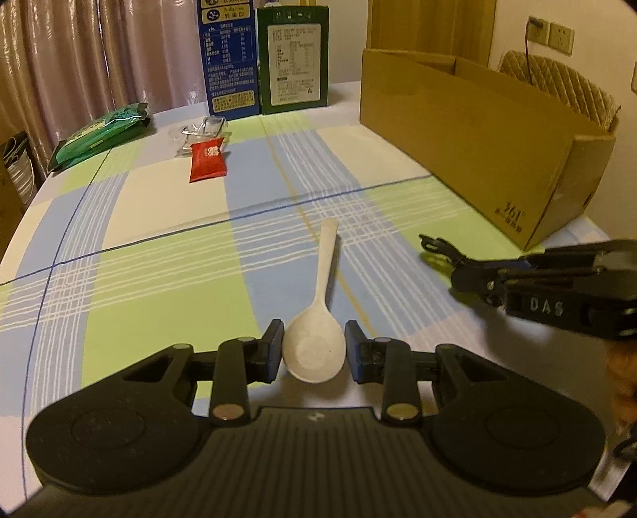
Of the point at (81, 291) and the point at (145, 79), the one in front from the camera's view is the point at (81, 291).
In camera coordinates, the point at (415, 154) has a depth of 364 millimeters.
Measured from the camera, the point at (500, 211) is 263 millimeters away.
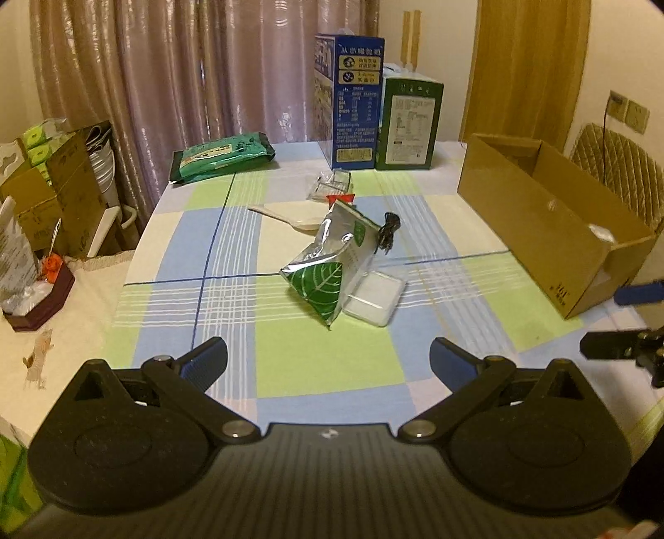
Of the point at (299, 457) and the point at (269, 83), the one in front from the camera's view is the point at (299, 457).
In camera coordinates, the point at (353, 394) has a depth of 281 millimeters.
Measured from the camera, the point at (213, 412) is 65 millimeters away.
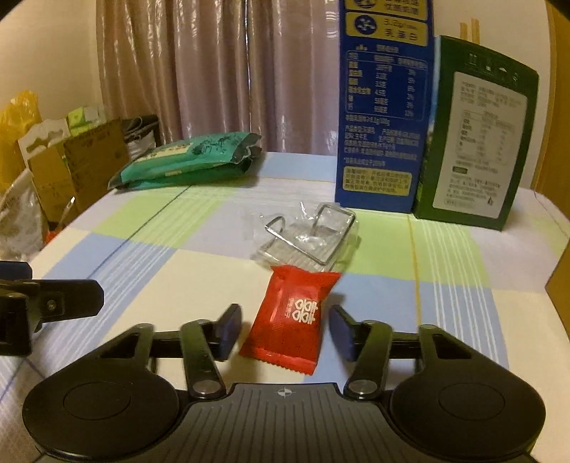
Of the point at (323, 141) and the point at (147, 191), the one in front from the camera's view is the point at (147, 191).
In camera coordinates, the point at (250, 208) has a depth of 299 millimeters.
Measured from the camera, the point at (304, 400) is 54 millimeters away.
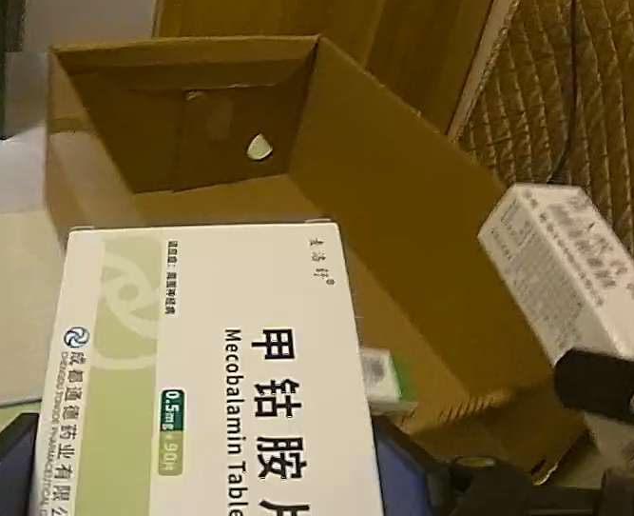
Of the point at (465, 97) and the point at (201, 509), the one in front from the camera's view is the point at (201, 509).
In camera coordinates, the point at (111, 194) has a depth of 338 millimeters.
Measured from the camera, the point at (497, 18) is 980 millimeters away.
